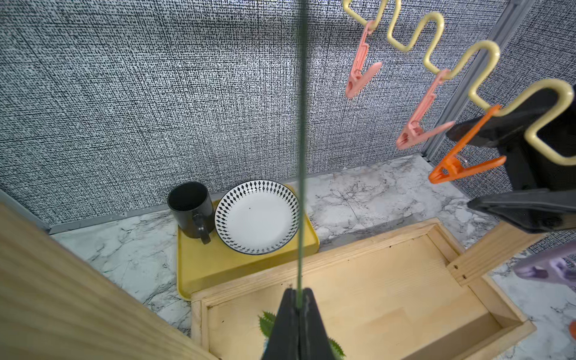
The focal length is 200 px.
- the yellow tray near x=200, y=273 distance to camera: 16.0 inches
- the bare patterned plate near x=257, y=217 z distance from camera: 19.7 inches
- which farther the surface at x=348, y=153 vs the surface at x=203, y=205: the surface at x=348, y=153
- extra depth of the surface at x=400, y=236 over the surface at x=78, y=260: 14.3 inches
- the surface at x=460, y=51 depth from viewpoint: 21.5 inches
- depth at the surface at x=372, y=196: 23.5 inches
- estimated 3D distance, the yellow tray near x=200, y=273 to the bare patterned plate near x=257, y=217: 6.5 inches
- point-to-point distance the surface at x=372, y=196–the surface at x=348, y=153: 6.1 inches
